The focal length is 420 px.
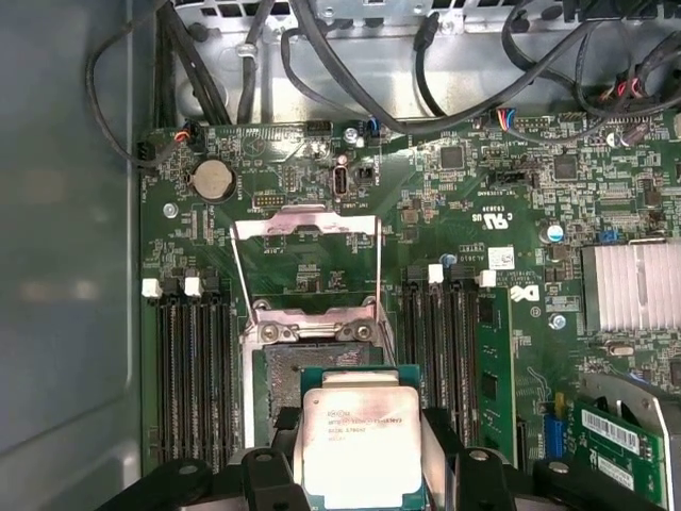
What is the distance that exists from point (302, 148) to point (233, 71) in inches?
2.68

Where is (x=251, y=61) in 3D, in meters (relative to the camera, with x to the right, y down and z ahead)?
(-0.048, -0.112, 0.236)

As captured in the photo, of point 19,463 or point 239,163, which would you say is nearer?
point 19,463

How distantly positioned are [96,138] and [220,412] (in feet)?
0.461

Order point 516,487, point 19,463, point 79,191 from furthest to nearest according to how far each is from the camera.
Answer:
point 79,191, point 19,463, point 516,487

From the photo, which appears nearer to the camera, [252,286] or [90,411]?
[90,411]

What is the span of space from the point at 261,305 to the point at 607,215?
0.182 m

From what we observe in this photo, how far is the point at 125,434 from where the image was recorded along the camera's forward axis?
0.201 metres

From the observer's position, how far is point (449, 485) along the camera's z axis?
11.0 centimetres

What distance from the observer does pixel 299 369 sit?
208 mm

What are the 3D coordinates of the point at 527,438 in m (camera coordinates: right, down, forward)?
(0.094, 0.088, 0.208)

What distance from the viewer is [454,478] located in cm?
10.3

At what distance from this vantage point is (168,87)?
0.777ft

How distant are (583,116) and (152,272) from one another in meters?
0.236

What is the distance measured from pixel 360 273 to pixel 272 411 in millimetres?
81

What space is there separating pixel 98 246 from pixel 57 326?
42 mm

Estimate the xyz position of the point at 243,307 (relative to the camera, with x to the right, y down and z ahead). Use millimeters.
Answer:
(-48, 24, 214)

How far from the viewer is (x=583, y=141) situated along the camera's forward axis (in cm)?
21.7

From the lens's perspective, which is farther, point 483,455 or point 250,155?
point 250,155

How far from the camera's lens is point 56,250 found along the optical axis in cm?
15.8

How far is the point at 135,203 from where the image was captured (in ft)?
0.709

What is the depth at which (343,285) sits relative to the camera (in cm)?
21.4

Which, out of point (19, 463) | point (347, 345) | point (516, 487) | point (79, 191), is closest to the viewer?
point (516, 487)
